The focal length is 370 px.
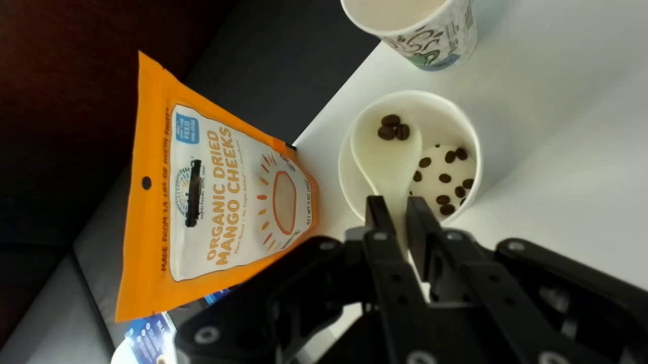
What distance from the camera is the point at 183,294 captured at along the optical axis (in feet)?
0.769

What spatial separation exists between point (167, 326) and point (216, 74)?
0.573 m

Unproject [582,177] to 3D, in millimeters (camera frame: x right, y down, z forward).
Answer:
(186, -5, 271)

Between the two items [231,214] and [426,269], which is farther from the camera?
[231,214]

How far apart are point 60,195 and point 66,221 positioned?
10.0 centimetres

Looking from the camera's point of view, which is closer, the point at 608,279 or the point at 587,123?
the point at 608,279

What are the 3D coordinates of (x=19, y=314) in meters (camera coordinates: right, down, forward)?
(-0.940, 0.400, 1.139)

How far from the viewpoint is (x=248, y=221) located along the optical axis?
28.4 centimetres

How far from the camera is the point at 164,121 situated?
8.77 inches

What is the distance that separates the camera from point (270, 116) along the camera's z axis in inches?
28.58

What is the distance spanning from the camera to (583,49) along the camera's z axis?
27.7cm

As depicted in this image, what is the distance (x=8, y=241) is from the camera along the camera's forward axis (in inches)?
36.71

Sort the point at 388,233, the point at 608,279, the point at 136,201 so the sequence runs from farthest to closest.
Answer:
the point at 136,201, the point at 388,233, the point at 608,279

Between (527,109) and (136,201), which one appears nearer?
(136,201)

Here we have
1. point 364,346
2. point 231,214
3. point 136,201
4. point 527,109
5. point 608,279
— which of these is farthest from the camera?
point 527,109

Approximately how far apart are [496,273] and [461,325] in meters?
0.019

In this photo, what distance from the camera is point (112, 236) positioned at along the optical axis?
957 mm

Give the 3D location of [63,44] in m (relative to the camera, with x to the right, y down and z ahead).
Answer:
(-0.493, -0.261, 0.696)

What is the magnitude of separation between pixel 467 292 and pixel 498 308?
12 mm

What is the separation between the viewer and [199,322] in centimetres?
8.8

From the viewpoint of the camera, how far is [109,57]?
75.4 centimetres

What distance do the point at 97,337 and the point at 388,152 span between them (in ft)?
3.480

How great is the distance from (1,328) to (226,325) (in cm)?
149.1
